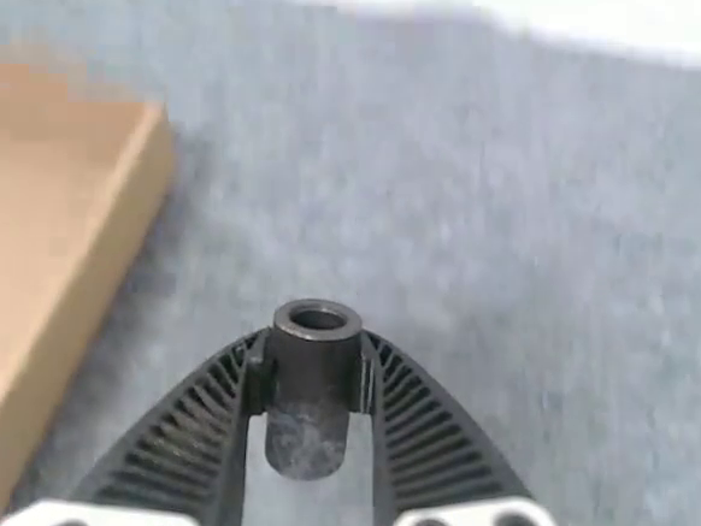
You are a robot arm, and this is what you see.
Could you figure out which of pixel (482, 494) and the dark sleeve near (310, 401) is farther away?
the dark sleeve near (310, 401)
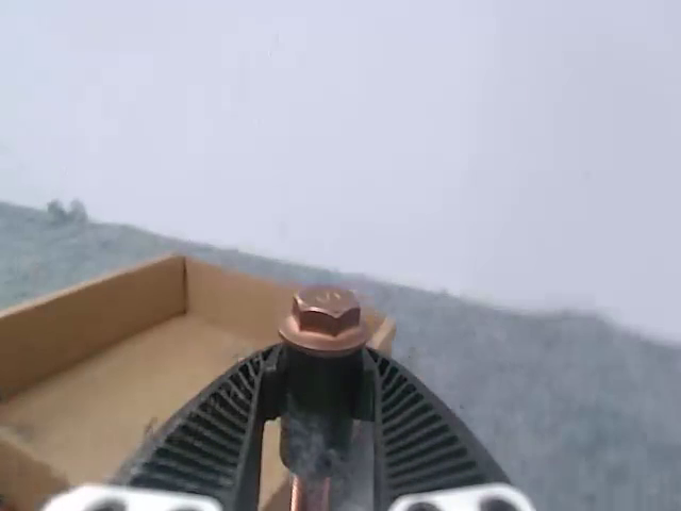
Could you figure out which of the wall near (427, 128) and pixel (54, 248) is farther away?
pixel (54, 248)
